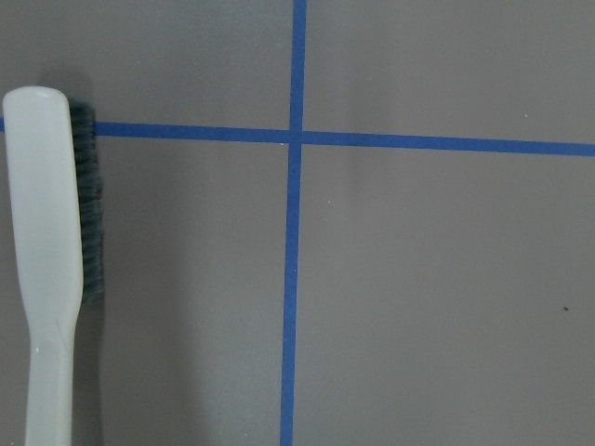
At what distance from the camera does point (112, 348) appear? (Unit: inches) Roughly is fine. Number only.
13
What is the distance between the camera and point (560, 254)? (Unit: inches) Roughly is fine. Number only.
14
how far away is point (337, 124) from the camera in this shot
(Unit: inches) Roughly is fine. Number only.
13
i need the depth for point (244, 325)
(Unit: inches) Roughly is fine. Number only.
13
